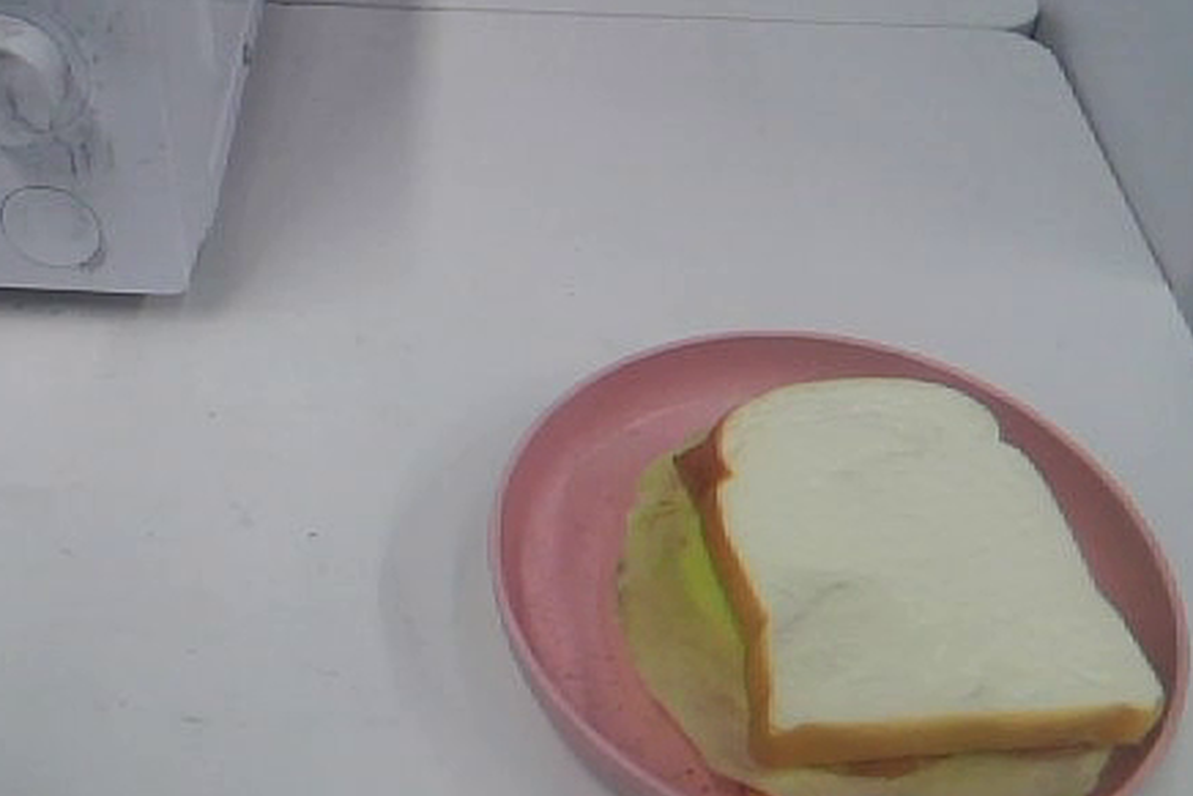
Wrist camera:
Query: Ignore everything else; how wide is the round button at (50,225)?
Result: ~3.5 centimetres
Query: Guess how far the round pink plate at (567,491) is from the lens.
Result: ~46.2 centimetres
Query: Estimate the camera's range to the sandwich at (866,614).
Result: ~38.1 centimetres
